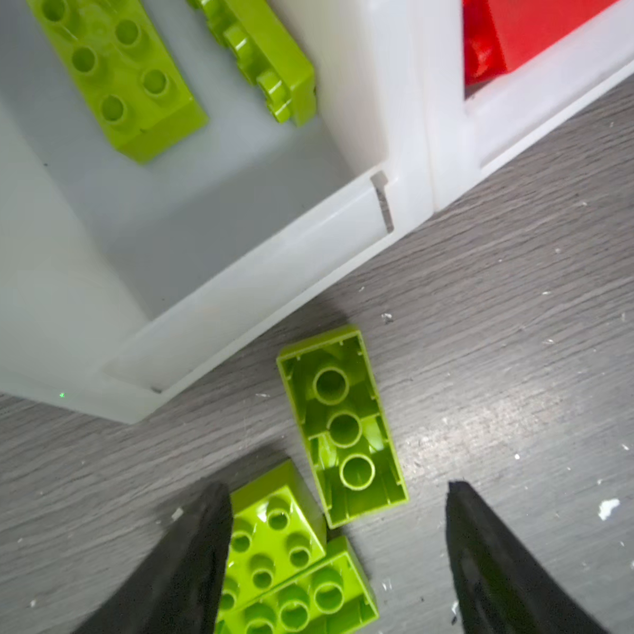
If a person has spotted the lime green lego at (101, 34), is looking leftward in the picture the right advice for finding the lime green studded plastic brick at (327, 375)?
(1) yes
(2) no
(2)

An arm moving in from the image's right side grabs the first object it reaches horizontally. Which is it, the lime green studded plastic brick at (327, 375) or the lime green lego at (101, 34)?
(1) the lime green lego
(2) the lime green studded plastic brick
(2)

